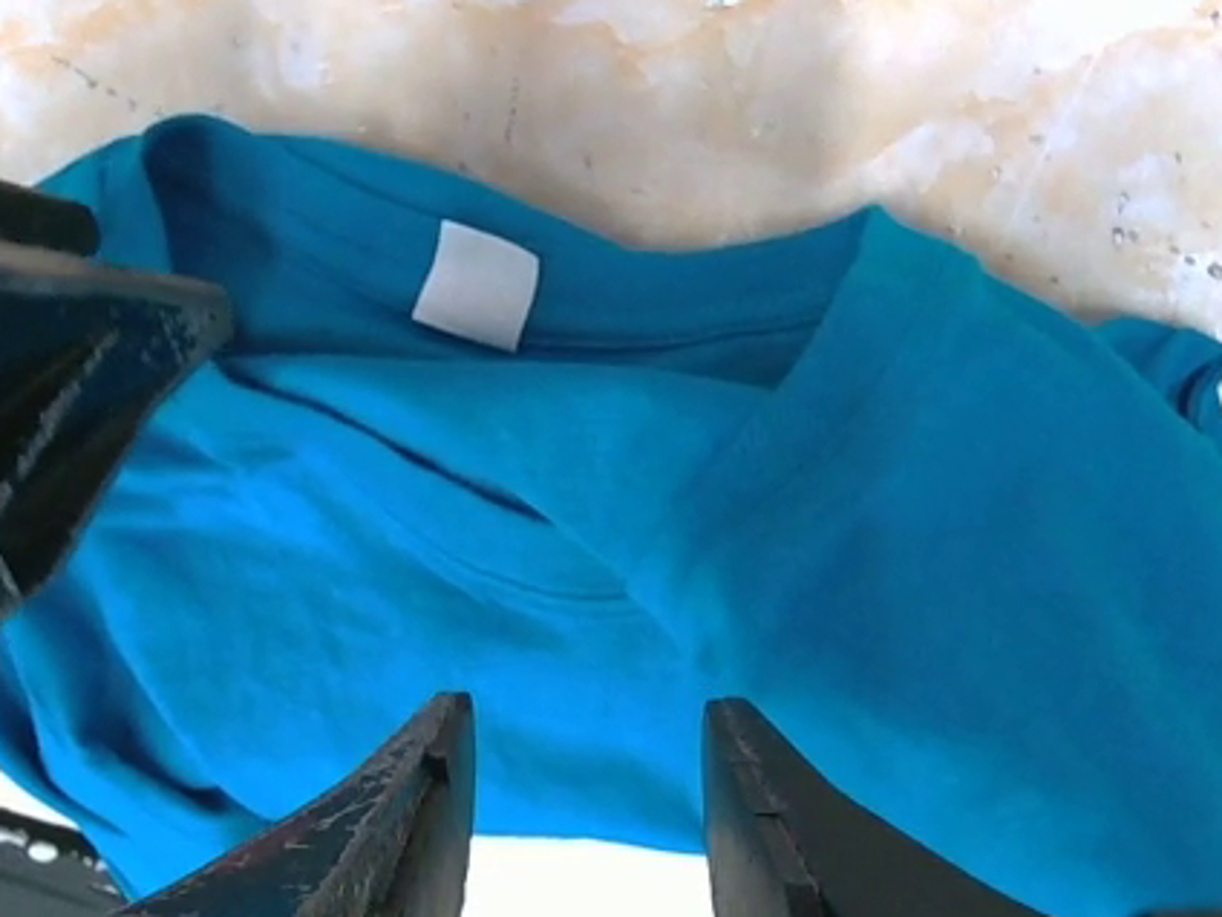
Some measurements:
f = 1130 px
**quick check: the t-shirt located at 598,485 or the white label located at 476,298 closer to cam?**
The t-shirt

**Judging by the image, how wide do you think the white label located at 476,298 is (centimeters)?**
2.5 centimeters

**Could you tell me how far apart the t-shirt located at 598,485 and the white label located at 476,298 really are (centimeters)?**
6.3 centimeters

